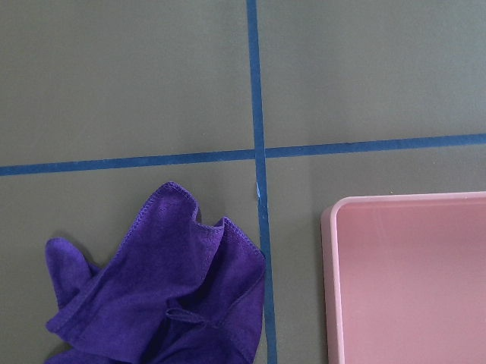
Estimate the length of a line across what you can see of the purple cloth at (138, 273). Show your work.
Real size ≈ 21.9 cm
Opposite edges: (49, 273), (264, 273)
Apparent size = 264 - 49 = 215 px
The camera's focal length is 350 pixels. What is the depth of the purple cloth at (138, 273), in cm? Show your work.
Depth = focal length * real size / apparent size = 350 * 21.9 / 215 = 35.7 cm
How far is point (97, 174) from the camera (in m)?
0.37
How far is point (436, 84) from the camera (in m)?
0.35
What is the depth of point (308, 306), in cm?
34.7
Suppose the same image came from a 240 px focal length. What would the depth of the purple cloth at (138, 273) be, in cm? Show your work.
Depth = focal length * real size / apparent size = 240 * 21.9 / 215 = 24.4 cm
